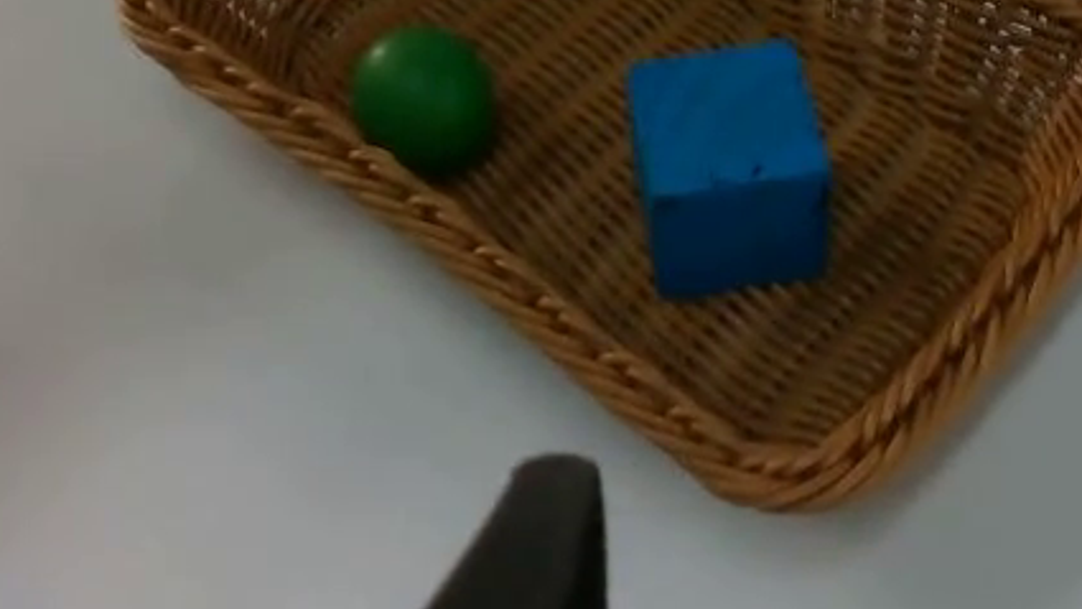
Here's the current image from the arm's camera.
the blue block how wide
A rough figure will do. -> My estimate is 52 millimetres.
